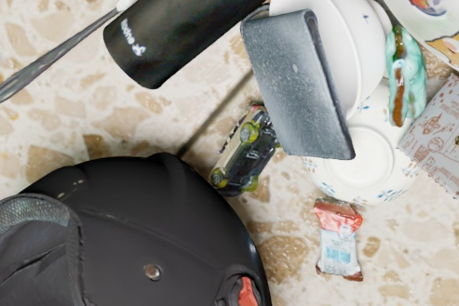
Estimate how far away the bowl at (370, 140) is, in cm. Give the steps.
Opposite edges: (331, 198), (408, 121)
Physical size ≈ 9.1 cm
Apparent size = √((408 - 331)² + (198 - 121)²) = 109 px
Focal length ≈ 850 px
Distance = focal length × physical size / apparent size = 850 × 9.1 / 109 = 71.0 cm
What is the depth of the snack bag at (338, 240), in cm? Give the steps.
Opposite edges: (338, 202), (339, 275)
Physical size ≈ 6.3 cm
Apparent size = √((339 - 338)² + (275 - 202)²) = 73 px
Distance = focal length × physical size / apparent size = 850 × 6.3 / 73 = 73.4 cm
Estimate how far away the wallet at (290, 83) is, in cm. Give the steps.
Opposite edges: (267, 6), (311, 156)
Physical size ≈ 12.3 cm
Apparent size = √((311 - 267)² + (156 - 6)²) = 156 px
Distance = focal length × physical size / apparent size = 850 × 12.3 / 156 = 67.0 cm
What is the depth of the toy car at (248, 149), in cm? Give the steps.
Opposite edges: (266, 109), (219, 192)
Physical size ≈ 8.2 cm
Apparent size = √((266 - 219)² + (192 - 109)²) = 95 px
Distance = focal length × physical size / apparent size = 850 × 8.2 / 95 = 73.4 cm
